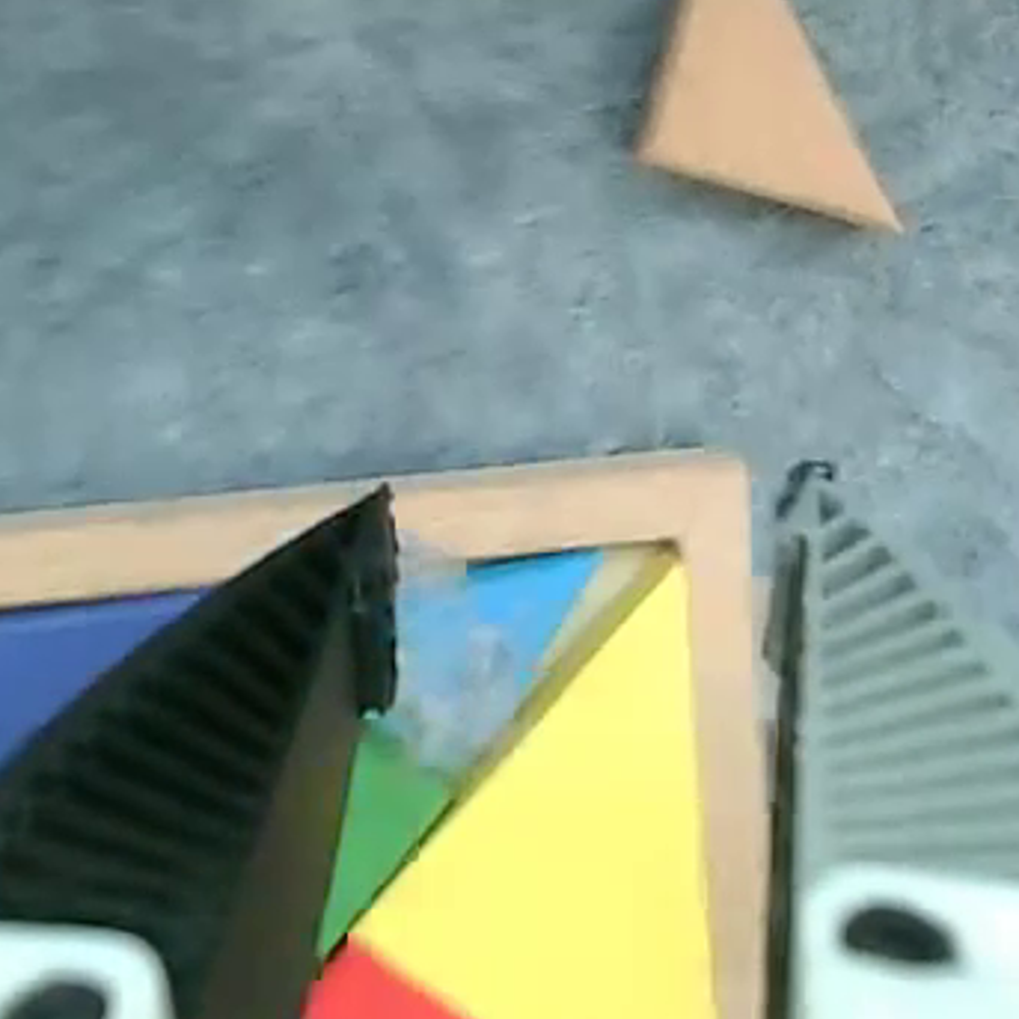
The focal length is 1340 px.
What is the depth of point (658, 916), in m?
0.18
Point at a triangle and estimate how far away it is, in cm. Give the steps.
Position in the image: (747, 114)
Endpoints: (639, 146), (814, 59)
Apparent span = sqrt((814 - 639)^2 + (146 - 59)^2) = 195 px
Physical span ≈ 2.4 cm
Distance from the camera = focal length * physical span / apparent span = 1340 * 2.4 / 195 = 16.5 cm
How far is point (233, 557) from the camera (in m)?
0.17
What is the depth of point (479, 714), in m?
0.18
